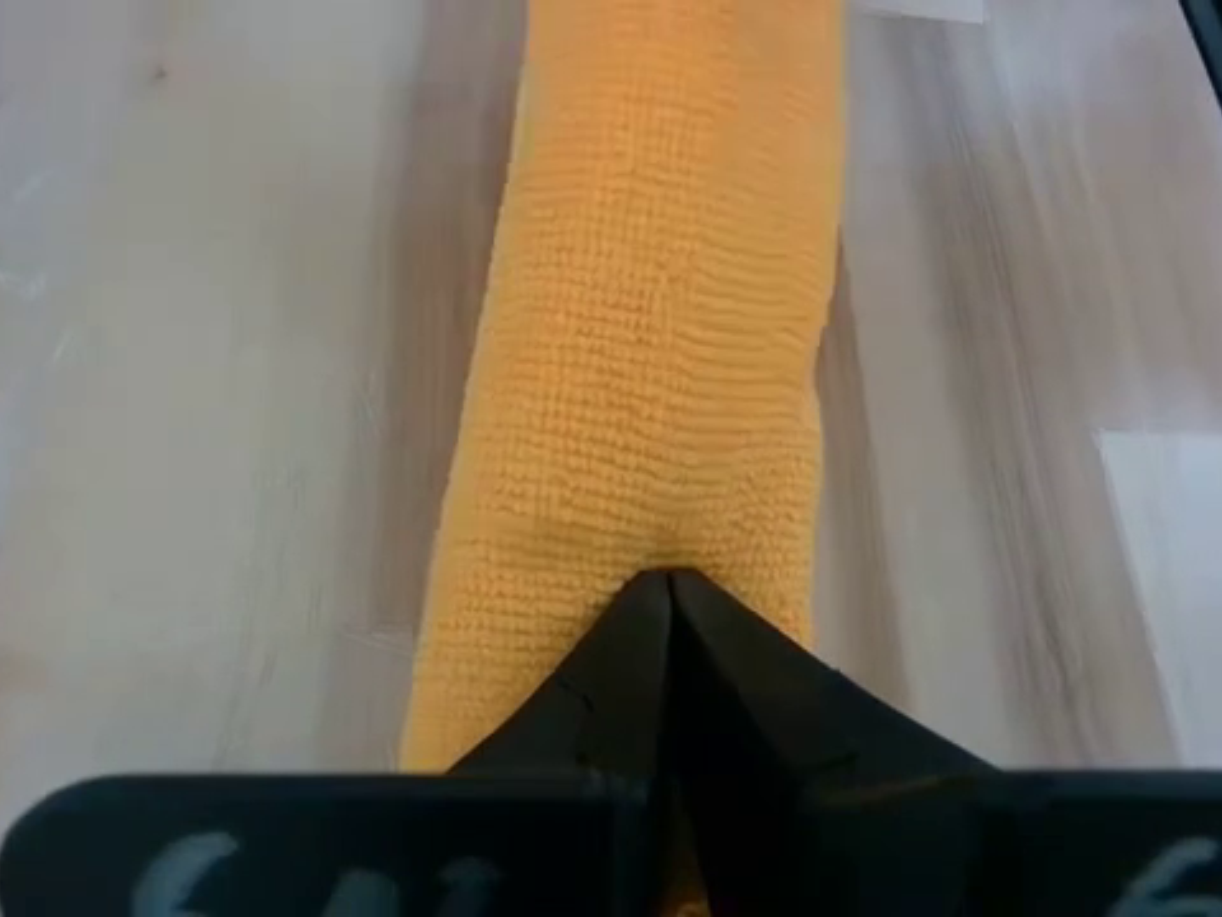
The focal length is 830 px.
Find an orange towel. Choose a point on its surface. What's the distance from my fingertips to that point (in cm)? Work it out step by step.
Where the fingertips would meet: pixel (658, 610), depth ≈ 11.0 cm
Orange towel: pixel (635, 462), depth ≈ 10.8 cm
Ahead = object depth − fingertip depth = 10.8 − 11.0 = -0.2 cm
Right of the fingertips ≈ -0.3 cm
Down from the fingertips ≈ -2.0 cm
Distance = √(ahead² + right² + down²) = √((-0.2)² + (-0.3)² + (-2.0)²) = 2.0 cm
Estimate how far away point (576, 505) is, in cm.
10.6
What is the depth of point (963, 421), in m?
0.15
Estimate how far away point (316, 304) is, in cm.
15.7
